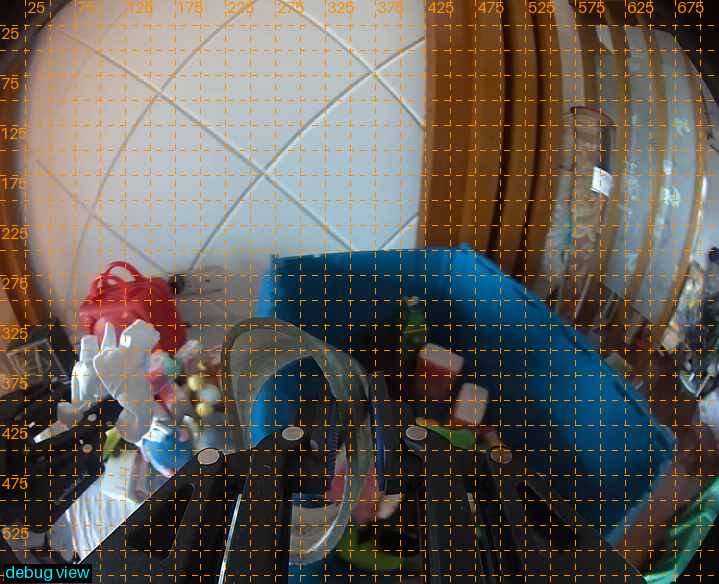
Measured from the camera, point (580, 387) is 268 mm away.
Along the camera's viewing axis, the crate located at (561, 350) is 302 mm out.
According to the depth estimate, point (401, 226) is 872 mm from the camera.
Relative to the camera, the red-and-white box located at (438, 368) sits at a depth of 509 mm.
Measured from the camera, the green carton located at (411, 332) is 533 mm away.
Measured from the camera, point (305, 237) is 794 mm away.
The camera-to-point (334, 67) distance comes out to 549 mm.
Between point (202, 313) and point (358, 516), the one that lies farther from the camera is point (202, 313).
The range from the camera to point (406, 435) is 74 mm.
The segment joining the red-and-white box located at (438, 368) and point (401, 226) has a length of 523 mm.
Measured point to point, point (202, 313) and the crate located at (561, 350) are 903 mm apart.
